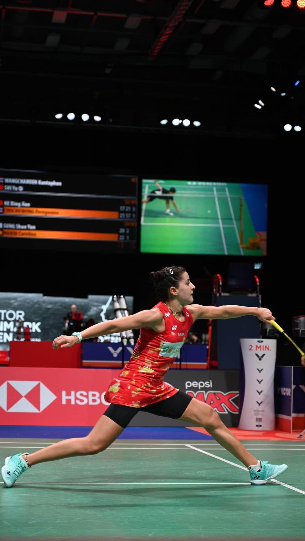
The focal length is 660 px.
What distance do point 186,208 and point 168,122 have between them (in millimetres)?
2357

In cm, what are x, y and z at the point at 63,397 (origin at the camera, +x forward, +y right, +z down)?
(941, -126, 182)

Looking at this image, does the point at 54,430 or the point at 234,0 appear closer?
the point at 54,430

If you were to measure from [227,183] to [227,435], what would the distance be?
1356 cm

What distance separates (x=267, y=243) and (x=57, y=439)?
11.9 m

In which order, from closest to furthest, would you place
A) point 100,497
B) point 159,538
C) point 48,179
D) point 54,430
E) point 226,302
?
point 159,538
point 100,497
point 54,430
point 226,302
point 48,179

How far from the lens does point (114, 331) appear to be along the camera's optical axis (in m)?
4.61

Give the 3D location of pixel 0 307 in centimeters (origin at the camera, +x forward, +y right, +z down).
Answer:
(1886, -433, 107)

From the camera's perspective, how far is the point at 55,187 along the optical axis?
17.0 m

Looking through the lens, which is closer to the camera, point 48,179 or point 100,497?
point 100,497

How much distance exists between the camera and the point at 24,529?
12.2ft

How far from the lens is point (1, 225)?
653 inches

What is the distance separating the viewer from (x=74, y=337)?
4379mm

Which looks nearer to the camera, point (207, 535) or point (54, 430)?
point (207, 535)

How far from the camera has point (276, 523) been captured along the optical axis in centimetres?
396

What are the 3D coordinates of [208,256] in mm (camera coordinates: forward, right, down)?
(18656, 1586, -392)

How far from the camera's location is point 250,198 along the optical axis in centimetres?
1800

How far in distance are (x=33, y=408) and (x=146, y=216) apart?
29.6ft

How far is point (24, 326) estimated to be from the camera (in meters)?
18.8

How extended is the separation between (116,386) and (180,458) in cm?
215

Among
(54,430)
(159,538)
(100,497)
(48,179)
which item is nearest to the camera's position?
(159,538)

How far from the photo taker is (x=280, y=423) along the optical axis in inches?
373

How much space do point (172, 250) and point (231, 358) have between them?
600 cm
